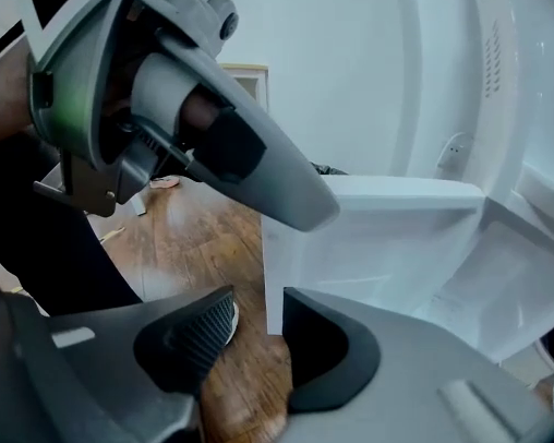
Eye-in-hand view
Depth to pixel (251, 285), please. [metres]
about 0.465 metres

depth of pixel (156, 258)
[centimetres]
about 52.4 centimetres

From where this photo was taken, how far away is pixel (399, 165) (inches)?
about 13.2 inches

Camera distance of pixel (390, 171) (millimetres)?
about 359 millimetres

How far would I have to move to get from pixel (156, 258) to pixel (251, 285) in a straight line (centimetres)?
about 38.4 centimetres

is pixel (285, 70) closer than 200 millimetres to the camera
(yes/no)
no

